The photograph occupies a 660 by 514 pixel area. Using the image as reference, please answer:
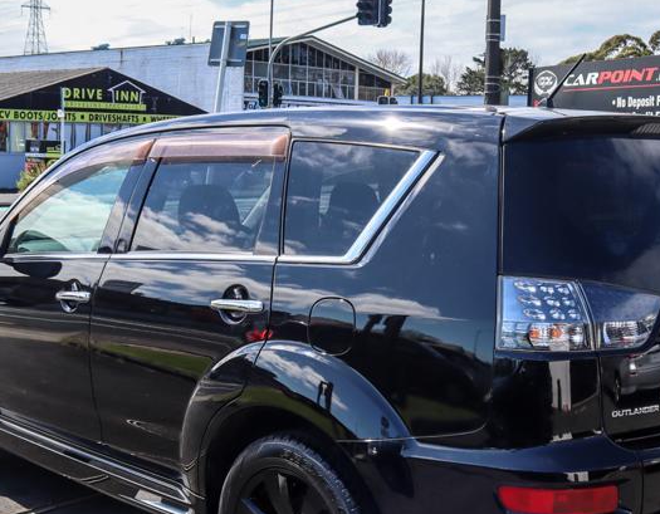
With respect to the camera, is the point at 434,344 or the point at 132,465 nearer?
the point at 434,344

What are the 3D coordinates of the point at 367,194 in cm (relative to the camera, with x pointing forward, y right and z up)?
(330, 12, 20)

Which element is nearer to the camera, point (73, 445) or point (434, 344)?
point (434, 344)

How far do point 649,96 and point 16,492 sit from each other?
26.4 m

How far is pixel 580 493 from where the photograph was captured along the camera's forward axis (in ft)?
9.13

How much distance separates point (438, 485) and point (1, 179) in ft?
127

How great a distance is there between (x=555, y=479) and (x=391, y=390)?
0.52 m

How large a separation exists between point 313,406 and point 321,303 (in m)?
0.33

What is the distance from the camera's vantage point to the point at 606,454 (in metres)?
2.82

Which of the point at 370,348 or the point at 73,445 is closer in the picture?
the point at 370,348

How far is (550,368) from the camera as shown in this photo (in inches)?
110

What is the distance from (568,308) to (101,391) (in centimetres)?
201

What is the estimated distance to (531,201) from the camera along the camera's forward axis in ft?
9.79

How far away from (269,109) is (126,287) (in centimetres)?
88

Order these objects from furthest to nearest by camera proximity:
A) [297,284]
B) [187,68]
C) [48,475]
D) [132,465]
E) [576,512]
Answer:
[187,68] → [48,475] → [132,465] → [297,284] → [576,512]

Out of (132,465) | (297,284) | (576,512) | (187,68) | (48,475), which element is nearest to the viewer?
(576,512)

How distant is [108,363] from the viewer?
3.96m

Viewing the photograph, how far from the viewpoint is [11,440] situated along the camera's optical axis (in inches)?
180

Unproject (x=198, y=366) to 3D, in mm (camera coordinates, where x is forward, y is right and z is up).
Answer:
(3554, -465, -384)

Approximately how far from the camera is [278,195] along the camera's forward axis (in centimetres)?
358

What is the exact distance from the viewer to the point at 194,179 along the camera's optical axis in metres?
3.93

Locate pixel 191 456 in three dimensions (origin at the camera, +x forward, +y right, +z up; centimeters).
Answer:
(360, -49, -71)

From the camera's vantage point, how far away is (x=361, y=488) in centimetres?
308
